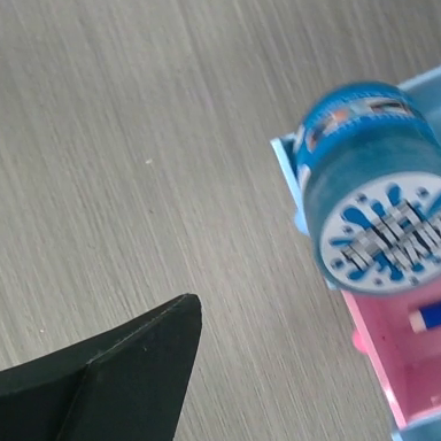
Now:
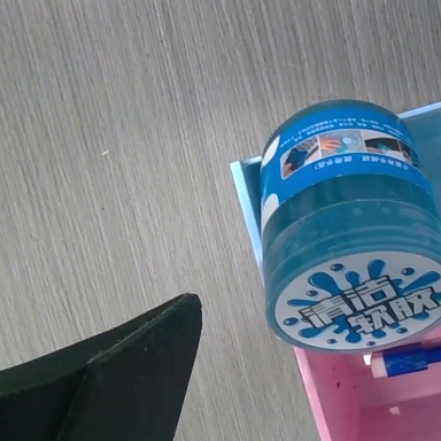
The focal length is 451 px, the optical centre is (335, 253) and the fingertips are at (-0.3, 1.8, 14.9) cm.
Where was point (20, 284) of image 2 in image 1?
[82, 291]
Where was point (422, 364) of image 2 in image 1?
out of view
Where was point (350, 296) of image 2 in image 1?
[380, 228]
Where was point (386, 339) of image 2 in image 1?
[426, 273]
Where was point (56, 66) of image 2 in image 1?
[100, 90]
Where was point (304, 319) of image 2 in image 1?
[348, 260]
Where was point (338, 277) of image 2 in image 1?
[365, 208]
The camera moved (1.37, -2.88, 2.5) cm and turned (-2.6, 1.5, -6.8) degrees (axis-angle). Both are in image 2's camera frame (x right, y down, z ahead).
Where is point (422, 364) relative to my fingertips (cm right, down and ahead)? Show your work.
In image 1: out of view, so can't triangulate
Depth ≈ 24.4 cm
Right of the camera = (x - centre x) × depth / focal length = (422 - 335) × 24.4 / 451 = 4.7 cm
Down from the camera = (y - centre y) × depth / focal length = (364 - 253) × 24.4 / 451 = 6.0 cm
Offset = (right, down, depth) - fingertips = (4.7, 6.0, 24.4) - (-0.3, 1.8, 14.9) = (5.0, 4.2, 9.5) cm
Between the fingers? no
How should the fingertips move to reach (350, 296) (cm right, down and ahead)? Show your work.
In image 1: (380, 228)
Lens distortion: small
With the camera's turn undone = (380, 228) rotated by (2.6, -1.5, 6.8) degrees = (372, 212)
Shift in y = 212 - 296 = -84 px
Pixels from centre = 212 - 253 = -41 px
Depth = (focal length × move down - pixels from centre × move ahead) / shift = (451 × (-2.88) - (-41) × 2.5) / (-84) = (-1298.88 - (-102.5)) / (-84) = -1196.38 / (-84) = 14.2 cm
Right of the camera = (x - centre x) × depth / focal length = (350 - 335) × 14.2 / 451 = 0.5 cm
Down from the camera = (y - centre y) × depth / focal length = (296 - 253) × 14.2 / 451 = 1.4 cm
Offset = (right, down, depth) - fingertips = (0.5, 1.4, 14.2) - (-0.3, 1.8, 14.9) = (0.8, -0.4, -0.7) cm
Between the fingers? yes
